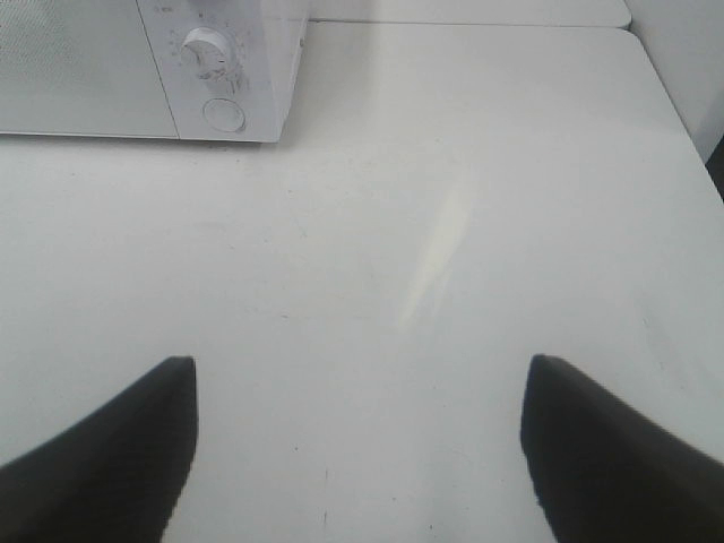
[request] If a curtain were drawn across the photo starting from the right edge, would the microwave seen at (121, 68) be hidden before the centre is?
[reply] No.
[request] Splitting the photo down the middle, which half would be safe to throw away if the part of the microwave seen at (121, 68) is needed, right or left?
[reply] Right.
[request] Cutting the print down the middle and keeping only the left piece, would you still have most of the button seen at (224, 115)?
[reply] Yes.
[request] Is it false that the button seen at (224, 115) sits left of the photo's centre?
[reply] No.
